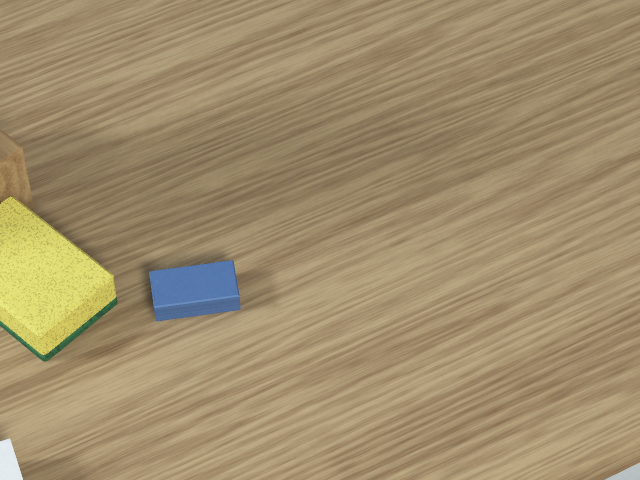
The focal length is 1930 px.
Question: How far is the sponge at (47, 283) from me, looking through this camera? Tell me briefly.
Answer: I'd estimate 113.5 cm.

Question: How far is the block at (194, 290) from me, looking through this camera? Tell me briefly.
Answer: I'd estimate 114.8 cm.

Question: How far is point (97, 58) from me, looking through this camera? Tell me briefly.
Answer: I'd estimate 128.6 cm.

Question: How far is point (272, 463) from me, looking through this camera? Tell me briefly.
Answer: I'd estimate 109.1 cm.

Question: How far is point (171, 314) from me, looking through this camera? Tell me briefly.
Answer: I'd estimate 114.9 cm.

